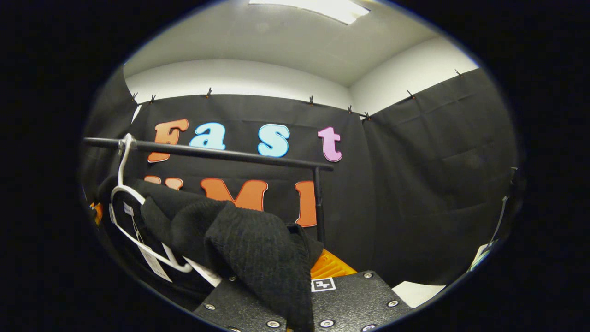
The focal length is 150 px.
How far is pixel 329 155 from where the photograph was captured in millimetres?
956

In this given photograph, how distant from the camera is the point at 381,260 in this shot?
30.66 inches

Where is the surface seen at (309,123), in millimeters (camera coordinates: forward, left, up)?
(980, -91, 359)

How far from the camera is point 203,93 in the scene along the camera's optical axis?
0.80 m

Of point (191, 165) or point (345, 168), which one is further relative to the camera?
point (345, 168)

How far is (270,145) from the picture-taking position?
0.85 m

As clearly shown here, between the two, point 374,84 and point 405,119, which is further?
point 374,84

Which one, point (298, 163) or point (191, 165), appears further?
point (191, 165)

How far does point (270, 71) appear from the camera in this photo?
1.65 m

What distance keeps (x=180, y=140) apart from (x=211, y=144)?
21.6 centimetres

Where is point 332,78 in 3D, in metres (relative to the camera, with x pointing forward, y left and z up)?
(2.009, -0.619, 1.740)

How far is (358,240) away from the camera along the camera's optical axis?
86.9 cm

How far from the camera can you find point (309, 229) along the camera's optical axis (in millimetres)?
817

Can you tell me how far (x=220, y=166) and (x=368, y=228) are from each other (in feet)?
3.63

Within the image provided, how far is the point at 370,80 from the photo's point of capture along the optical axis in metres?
1.75

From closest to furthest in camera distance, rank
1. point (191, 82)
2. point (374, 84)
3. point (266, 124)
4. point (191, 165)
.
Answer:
1. point (191, 165)
2. point (266, 124)
3. point (191, 82)
4. point (374, 84)

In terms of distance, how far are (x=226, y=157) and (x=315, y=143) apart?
77.9 centimetres

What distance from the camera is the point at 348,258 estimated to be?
2.667 feet

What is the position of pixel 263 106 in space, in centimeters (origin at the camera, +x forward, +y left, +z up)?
(91.0, 21.8, 48.8)

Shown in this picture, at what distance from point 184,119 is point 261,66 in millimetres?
1625

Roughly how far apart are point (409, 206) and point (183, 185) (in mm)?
1434

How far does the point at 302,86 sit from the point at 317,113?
1124 mm

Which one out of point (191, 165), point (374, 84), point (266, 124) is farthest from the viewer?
point (374, 84)
